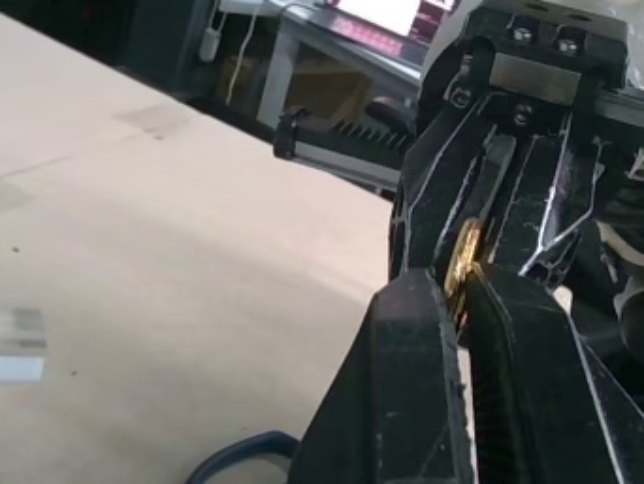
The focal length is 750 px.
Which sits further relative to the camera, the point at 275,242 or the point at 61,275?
the point at 275,242

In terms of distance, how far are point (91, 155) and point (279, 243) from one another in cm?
14.9

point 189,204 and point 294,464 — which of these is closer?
point 294,464

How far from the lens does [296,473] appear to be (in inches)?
2.61

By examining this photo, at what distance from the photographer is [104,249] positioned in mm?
445

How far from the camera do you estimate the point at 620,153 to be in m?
0.152

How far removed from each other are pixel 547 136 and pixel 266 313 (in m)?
0.312

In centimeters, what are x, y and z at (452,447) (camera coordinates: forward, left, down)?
(6.3, -1.1, 1.7)

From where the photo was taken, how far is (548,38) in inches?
5.80

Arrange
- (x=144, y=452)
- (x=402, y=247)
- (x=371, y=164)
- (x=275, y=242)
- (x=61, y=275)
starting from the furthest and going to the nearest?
(x=275, y=242)
(x=61, y=275)
(x=144, y=452)
(x=371, y=164)
(x=402, y=247)

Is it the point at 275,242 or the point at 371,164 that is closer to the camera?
the point at 371,164

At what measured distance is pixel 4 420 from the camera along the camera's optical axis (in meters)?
0.308

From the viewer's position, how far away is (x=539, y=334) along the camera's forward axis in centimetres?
7.4

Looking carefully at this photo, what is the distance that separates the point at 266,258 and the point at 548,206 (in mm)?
383

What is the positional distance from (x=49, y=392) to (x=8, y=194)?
0.175m

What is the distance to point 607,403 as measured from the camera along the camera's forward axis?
6.6 cm

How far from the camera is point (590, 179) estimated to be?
0.467 feet

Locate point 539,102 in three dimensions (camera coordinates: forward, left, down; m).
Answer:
(0.146, -0.043, -0.028)

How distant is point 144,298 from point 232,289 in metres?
0.059

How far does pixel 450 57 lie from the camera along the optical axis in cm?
15.5

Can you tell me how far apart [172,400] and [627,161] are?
250 millimetres

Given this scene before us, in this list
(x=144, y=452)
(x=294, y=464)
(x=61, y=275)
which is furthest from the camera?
(x=61, y=275)

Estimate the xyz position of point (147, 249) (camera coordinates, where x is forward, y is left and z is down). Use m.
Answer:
(0.461, 0.104, 0.004)
